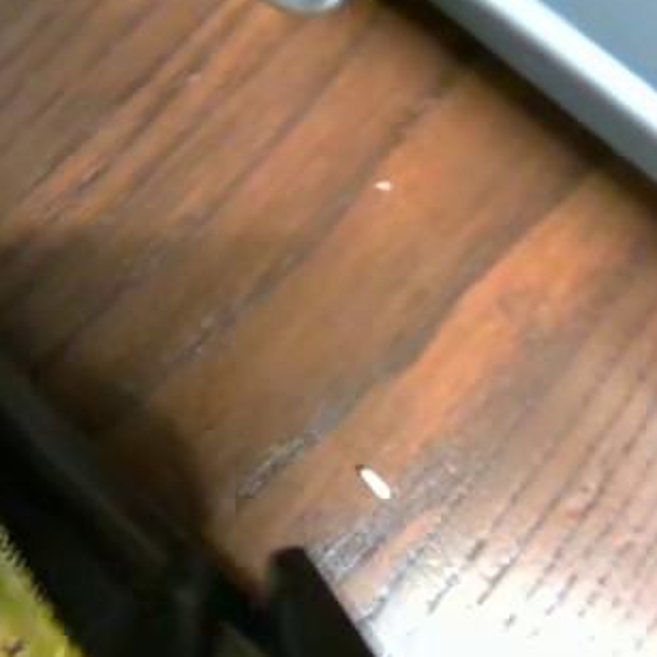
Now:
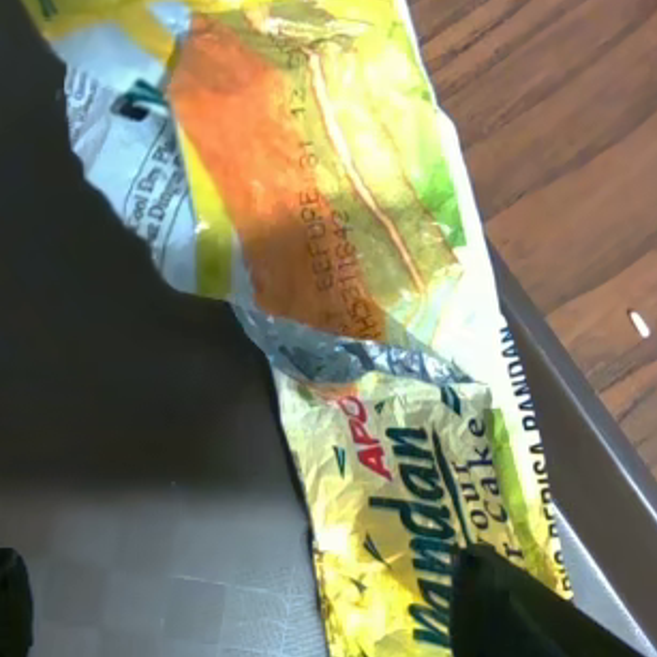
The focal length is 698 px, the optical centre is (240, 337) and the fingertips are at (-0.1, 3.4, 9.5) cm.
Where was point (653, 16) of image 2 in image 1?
[321, 97]
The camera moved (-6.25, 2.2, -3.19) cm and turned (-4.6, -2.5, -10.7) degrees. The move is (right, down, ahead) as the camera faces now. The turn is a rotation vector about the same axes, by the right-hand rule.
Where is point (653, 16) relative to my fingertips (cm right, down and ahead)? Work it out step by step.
Match in image 1: (321, 97)
Lens distortion: small
With the camera's turn undone = (321, 97) rotated by (4.6, 2.5, 10.7) degrees = (405, 54)
Shift in x = 405 - 653 = -248 px
Pixels from centre = 405 - 240 = 165 px
Depth = (focal length * move right - pixels from centre * move ahead) / shift = (698 * (-6.25) - 165 * (-3.19)) / (-248) = (-4362.5 - (-526.35)) / (-248) = -3836.15 / (-248) = 15.5 cm
Right of the camera = (x - centre x) * depth / focal length = (653 - 240) * 15.5 / 698 = 9.2 cm
Down from the camera = (y - centre y) * depth / focal length = (16 - 337) * 15.5 / 698 = -7.1 cm
From the fingertips = (right, down, depth) - fingertips = (9.2, -7.1, 15.5) - (-0.1, 3.4, 9.5) = (9.3, -10.5, 6.0) cm
Between the fingers? no
